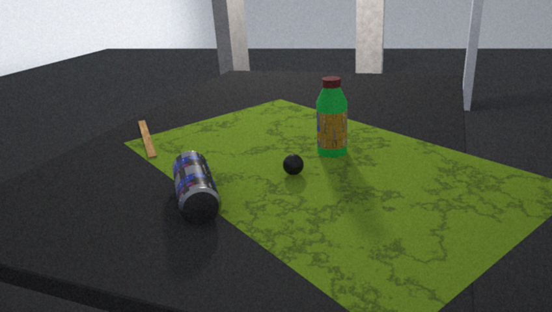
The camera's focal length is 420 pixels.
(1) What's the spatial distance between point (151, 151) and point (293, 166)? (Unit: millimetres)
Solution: 290
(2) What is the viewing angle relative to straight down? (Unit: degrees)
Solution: 66
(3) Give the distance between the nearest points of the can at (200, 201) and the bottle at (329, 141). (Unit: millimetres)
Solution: 191
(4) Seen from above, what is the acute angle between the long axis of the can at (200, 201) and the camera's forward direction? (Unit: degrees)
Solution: 15
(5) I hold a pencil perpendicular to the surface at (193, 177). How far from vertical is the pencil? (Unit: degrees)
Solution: 3
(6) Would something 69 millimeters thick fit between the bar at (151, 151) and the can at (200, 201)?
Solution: Yes.
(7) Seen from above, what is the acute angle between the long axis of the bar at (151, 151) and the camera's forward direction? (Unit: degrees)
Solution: 20
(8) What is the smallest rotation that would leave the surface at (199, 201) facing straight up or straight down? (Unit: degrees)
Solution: 90
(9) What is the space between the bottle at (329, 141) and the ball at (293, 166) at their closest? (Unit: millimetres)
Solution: 63
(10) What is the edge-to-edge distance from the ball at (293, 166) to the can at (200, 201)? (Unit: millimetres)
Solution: 111
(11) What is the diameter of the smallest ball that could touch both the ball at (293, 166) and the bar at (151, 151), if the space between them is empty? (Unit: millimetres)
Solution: 244
